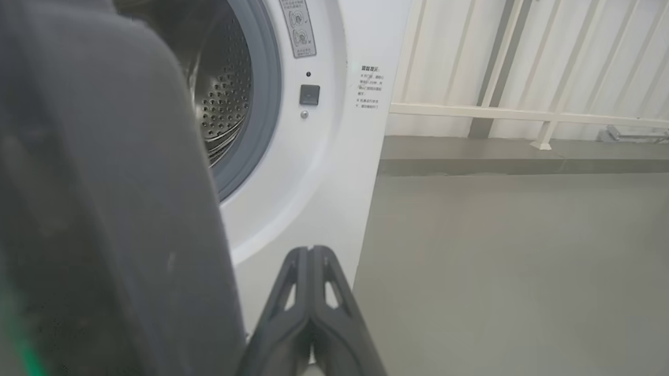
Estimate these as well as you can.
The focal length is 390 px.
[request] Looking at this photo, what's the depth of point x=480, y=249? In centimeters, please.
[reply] Maybe 102.1 centimeters.
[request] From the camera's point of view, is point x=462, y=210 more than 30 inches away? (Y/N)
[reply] Y
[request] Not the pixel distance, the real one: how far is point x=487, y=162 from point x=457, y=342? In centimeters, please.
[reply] Somewhere around 91.8 centimeters.
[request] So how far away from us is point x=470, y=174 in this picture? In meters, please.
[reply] I'd estimate 1.484 meters.
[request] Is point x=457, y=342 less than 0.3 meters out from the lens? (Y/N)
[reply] N
